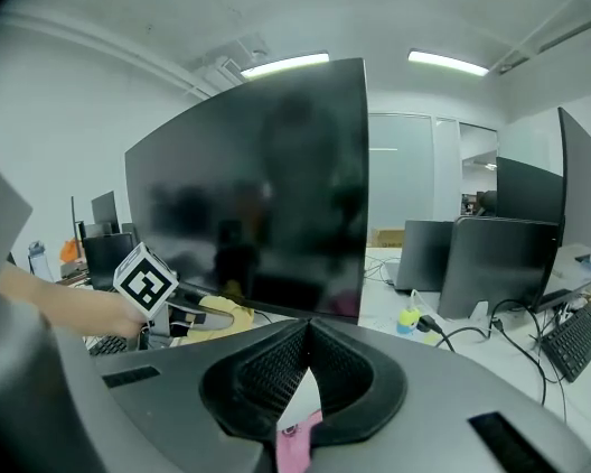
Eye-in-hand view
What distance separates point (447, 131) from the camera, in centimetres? roughly 178.4 centimetres
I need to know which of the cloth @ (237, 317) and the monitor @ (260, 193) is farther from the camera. the cloth
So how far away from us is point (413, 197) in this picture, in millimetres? roughly 2213 millimetres
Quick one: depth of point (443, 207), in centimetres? roughly 208.9 centimetres
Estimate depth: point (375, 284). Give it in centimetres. roughly 53.4 centimetres
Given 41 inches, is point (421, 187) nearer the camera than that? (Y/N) N
